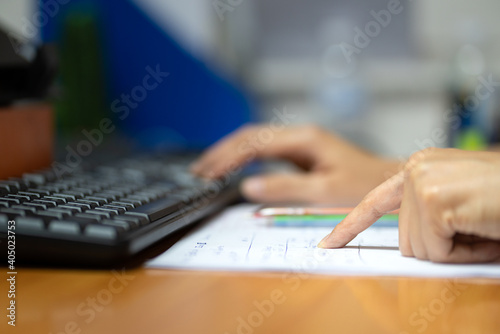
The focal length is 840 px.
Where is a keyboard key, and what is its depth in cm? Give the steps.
Position in the image: (156, 209)
Edges: (126, 214), (181, 204)
Apparent span = sqrt((181 - 126)^2 + (214 - 204)^2) = 56 px
True span: about 3.3 cm
Distance = focal length * true span / apparent span = 840 * 3.3 / 56 = 49.5 cm
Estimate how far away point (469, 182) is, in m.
0.44
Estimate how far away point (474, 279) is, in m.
0.43
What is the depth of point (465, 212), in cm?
44.0
